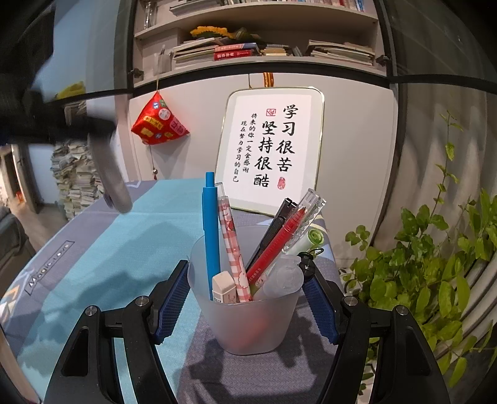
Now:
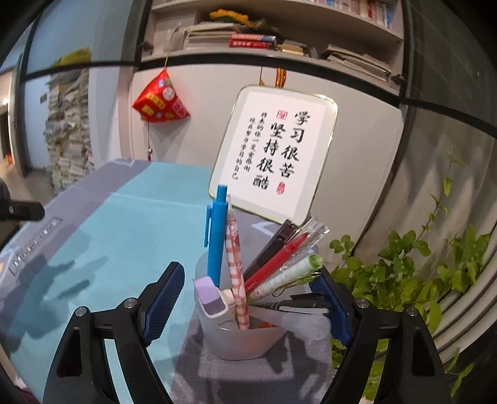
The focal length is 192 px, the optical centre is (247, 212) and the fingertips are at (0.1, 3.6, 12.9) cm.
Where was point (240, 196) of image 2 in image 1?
[243, 198]
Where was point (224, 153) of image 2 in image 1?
[222, 159]
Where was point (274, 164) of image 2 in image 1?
[271, 160]
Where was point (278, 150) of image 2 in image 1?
[272, 147]
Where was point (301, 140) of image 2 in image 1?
[293, 132]
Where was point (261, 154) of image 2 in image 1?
[257, 153]
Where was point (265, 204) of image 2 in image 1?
[269, 202]
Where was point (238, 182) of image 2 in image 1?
[239, 184]
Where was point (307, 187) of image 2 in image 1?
[307, 177]
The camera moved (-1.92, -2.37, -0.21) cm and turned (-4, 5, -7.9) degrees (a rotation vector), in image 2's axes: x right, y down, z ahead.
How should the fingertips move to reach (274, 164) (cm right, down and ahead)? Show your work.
Same point in image 1: (271, 160)
Lens distortion: small
With the camera's turn undone = (271, 160) rotated by (4, -5, 7.9) degrees = (262, 149)
Disparity in y = 149 - 164 = -15 px
Pixels from centre = 149 - 212 = -63 px
Depth = (focal length × move down - pixels from centre × move ahead) / disparity = (192 × (-2.37) - (-63) × (-0.21)) / (-15) = (-455.04 - 13.23) / (-15) = -468.27 / (-15) = 31.2 cm
Right of the camera ≈ 4.5 cm
Down from the camera ≈ -8.1 cm
Offset = (right, down, depth) - fingertips = (4.5, -8.1, 31.2) - (0.1, 3.6, 12.9) = (4.4, -11.7, 18.3) cm
If I closed now, would that point be between the fingertips? no
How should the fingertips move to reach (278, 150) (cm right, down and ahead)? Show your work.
Same point in image 1: (272, 147)
Lens distortion: small
With the camera's turn undone = (272, 147) rotated by (4, -5, 7.9) degrees = (265, 135)
Disparity in y = 135 - 150 = -15 px
Pixels from centre = 135 - 212 = -77 px
Depth = (focal length × move down - pixels from centre × move ahead) / disparity = (192 × (-2.37) - (-77) × (-0.21)) / (-15) = (-455.04 - 16.17) / (-15) = -471.21 / (-15) = 31.4 cm
Right of the camera ≈ 5.3 cm
Down from the camera ≈ -10.6 cm
Offset = (right, down, depth) - fingertips = (5.3, -10.6, 31.4) - (0.1, 3.6, 12.9) = (5.2, -14.2, 18.5) cm
If I closed now, would that point be between the fingertips? no
